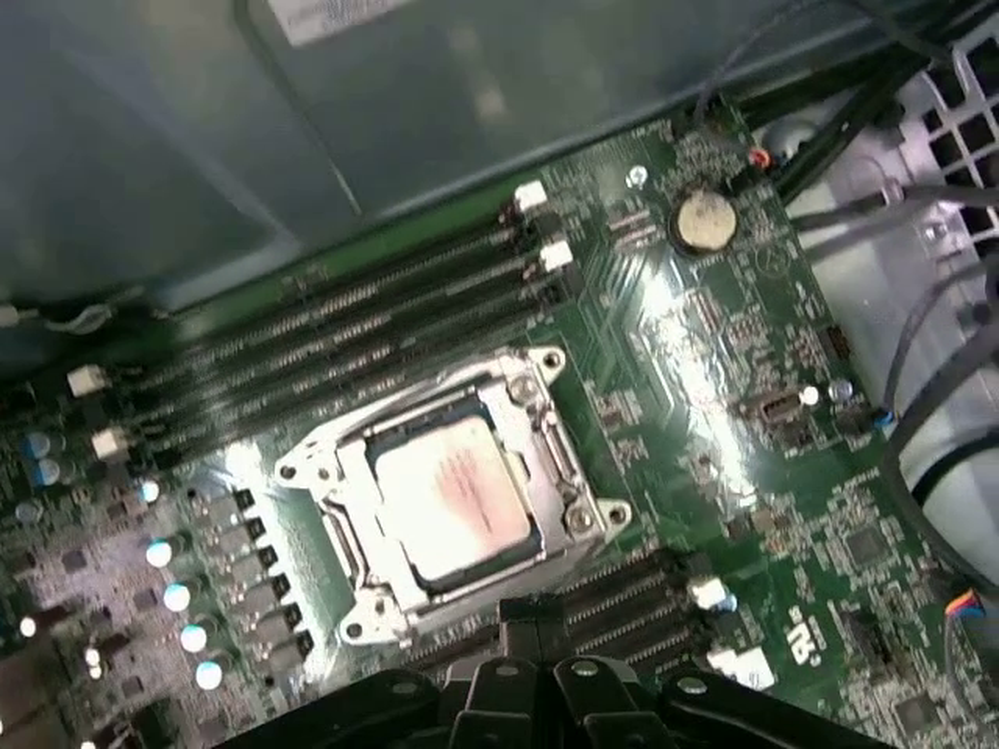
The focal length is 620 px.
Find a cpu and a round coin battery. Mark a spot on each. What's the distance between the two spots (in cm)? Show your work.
Cpu: pixel (448, 495), depth ≈ 19.7 cm
Round coin battery: pixel (704, 222), depth ≈ 20.6 cm
Offset in the image plane ≈ 12.3 cm
Depth offset = 20.6 − 19.7 = 0.9 cm
Distance = √(offset in the image plane² + depth offset²) = √(12.3² + 0.9²) = 12.3 cm
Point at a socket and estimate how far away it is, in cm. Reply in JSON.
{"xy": [581, 501], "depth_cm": 20.1}
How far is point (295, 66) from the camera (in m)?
0.112
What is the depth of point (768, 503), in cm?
20.9
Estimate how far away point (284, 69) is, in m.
0.112
